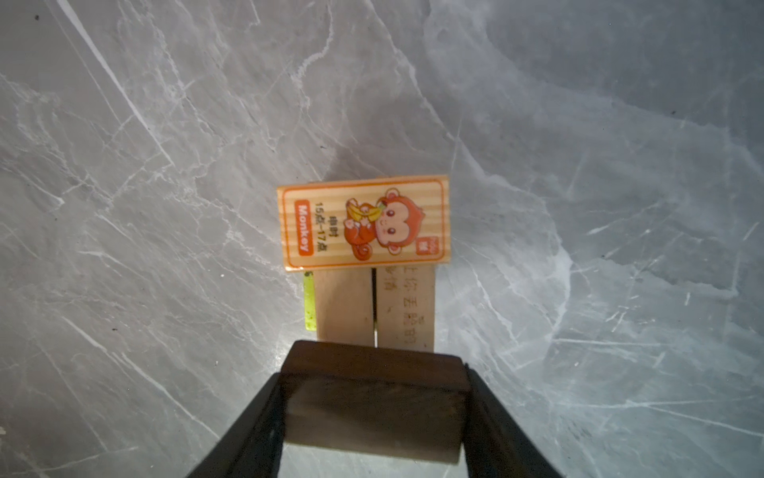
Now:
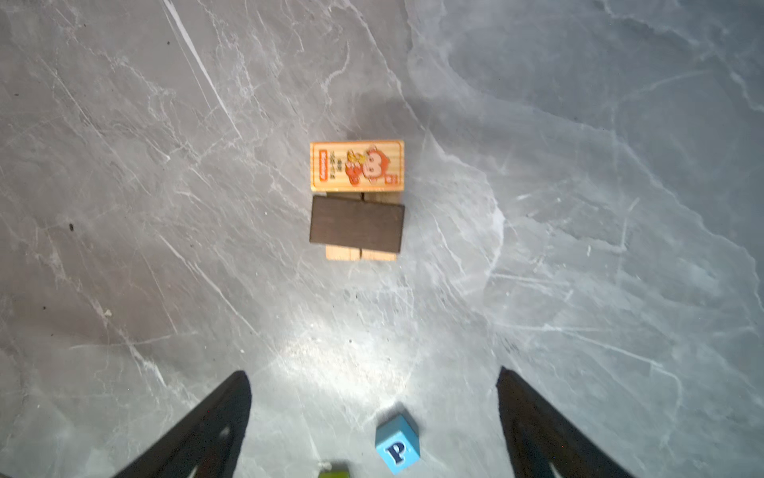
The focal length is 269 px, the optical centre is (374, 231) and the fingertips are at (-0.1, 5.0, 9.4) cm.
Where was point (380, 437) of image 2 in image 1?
out of view
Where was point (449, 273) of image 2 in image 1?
[494, 343]
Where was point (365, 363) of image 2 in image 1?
[382, 471]
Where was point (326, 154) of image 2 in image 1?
[307, 207]
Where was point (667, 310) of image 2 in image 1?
out of view
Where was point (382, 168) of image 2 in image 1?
[411, 228]
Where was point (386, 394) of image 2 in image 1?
out of view
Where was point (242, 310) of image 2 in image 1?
[200, 412]
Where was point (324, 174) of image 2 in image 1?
[308, 243]
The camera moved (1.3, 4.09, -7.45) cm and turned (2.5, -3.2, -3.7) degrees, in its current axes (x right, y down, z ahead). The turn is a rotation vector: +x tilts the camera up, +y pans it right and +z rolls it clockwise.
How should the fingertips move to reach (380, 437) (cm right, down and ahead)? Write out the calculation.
In image 1: out of view, so can't triangulate
Depth by eye ≈ 23.1 cm
Right of the camera ≈ 0.6 cm
Down from the camera ≈ 16.6 cm
Offset = (right, down, depth) − fingertips = (0.6, 16.6, 23.1) − (-0.1, 5.0, 9.4) = (0.7, 11.6, 13.7) cm
Between the fingers? no
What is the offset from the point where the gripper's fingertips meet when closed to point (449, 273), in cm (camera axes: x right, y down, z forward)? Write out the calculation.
In image 1: (494, 343)
Lens distortion: small
Without the rotation = (494, 343) rotated by (-2.5, 3.2, 3.7) degrees = (507, 369)
Disparity in y = 369 − 273 = 96 px
Pixels from centre = 369 − 231 = 138 px
Depth = (focal length × move down − pixels from centre × move ahead) / disparity = (269 × 4.09 − 138 × (-7.45)) / 96 = (1100.21 − (-1028.1)) / 96 = 2128.31 / 96 = 22.2 cm
Right of the camera ≈ 6.2 cm
Down from the camera ≈ 3.2 cm
Offset = (right, down, depth) − fingertips = (6.2, 3.2, 22.2) − (-0.1, 5.0, 9.4) = (6.3, -1.8, 12.8) cm
Between the fingers? no
